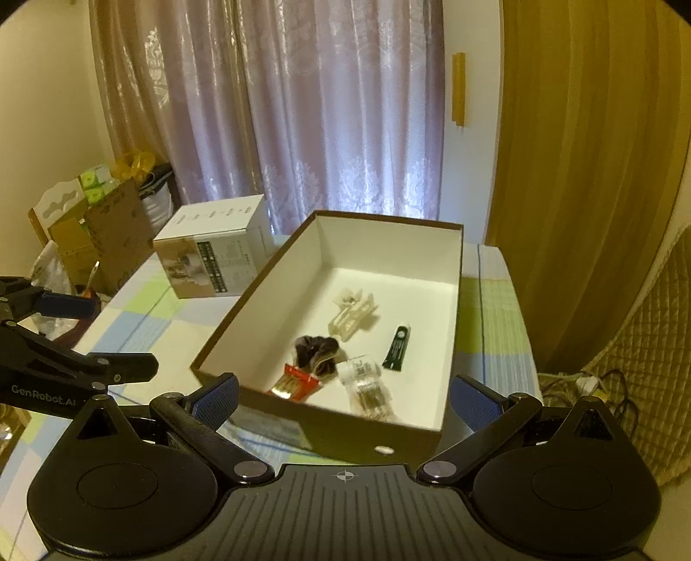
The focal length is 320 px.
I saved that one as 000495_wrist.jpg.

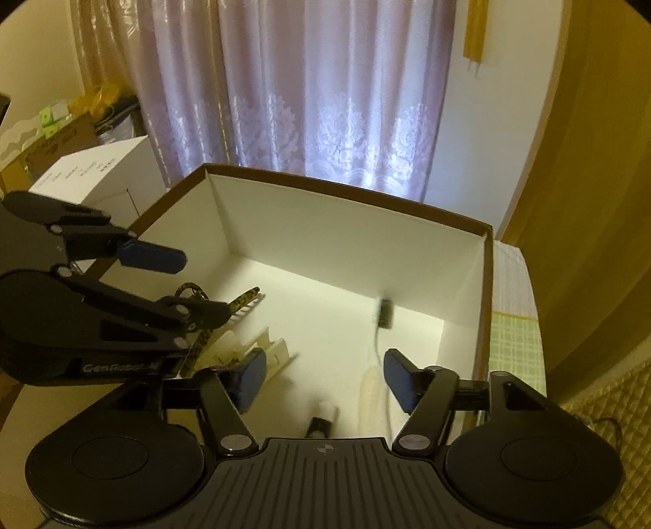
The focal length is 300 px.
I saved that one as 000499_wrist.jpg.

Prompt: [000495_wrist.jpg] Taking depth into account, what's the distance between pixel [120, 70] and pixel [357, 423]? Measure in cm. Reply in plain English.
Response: Around 208.7 centimetres, point to point.

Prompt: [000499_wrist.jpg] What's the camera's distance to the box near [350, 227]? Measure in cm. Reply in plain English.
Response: 23.7 centimetres.

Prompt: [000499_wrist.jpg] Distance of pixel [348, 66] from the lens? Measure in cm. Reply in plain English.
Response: Its depth is about 91.6 centimetres.

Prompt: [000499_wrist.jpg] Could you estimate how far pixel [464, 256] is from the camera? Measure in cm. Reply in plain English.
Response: Pixel [464, 256] sits about 20.9 centimetres away.

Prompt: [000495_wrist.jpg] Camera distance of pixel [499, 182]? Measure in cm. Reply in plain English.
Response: Looks like 53.7 centimetres.

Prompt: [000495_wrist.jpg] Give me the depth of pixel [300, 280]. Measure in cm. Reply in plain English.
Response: Maybe 51.8 centimetres.

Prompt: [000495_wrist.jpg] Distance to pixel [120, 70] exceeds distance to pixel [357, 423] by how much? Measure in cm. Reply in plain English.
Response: by 88.7 centimetres

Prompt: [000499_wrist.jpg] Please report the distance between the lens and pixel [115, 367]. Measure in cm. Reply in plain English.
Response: Close to 8.7 centimetres.

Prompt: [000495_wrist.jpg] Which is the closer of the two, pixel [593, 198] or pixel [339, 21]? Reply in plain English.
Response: Pixel [593, 198] is in front.

